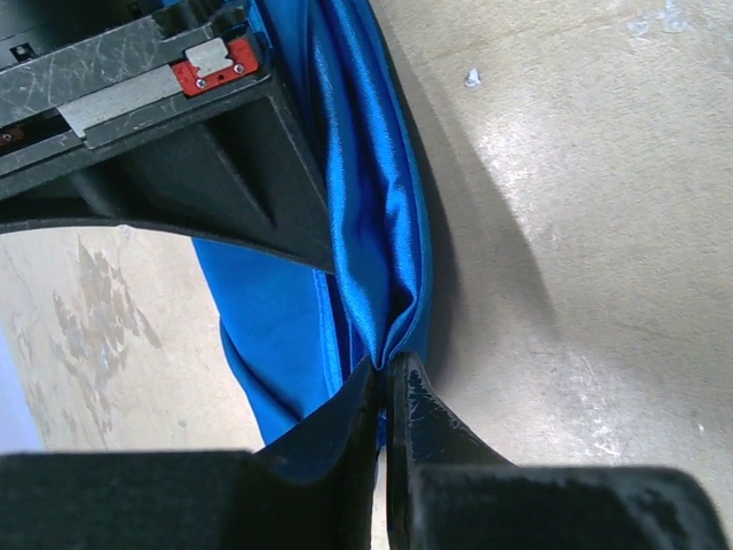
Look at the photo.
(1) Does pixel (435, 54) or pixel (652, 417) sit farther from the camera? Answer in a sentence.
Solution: For pixel (435, 54) versus pixel (652, 417), the deeper object is pixel (435, 54).
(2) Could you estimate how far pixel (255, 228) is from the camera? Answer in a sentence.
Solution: Along the camera's viewing axis, pixel (255, 228) is 17.4 cm out.
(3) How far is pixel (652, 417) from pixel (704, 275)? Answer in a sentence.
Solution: The distance from pixel (652, 417) to pixel (704, 275) is 4.6 cm.
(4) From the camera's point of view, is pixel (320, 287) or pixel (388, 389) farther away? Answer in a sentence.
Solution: Comparing pixel (320, 287) and pixel (388, 389), the more distant object is pixel (320, 287).
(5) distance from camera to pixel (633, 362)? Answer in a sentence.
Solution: The camera is separated from pixel (633, 362) by 14.1 cm.
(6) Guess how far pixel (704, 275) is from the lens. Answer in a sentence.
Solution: Pixel (704, 275) lies at roughly 12.4 cm from the camera.
